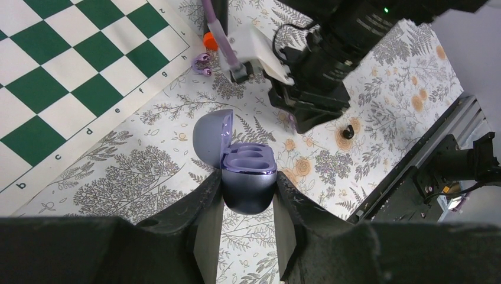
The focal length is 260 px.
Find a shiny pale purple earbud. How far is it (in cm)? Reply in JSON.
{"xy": [202, 58], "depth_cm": 33.5}
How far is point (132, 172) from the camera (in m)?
0.283
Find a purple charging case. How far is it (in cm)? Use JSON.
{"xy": [244, 160], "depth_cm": 12.4}
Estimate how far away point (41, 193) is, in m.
0.243
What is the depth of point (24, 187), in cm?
23.7
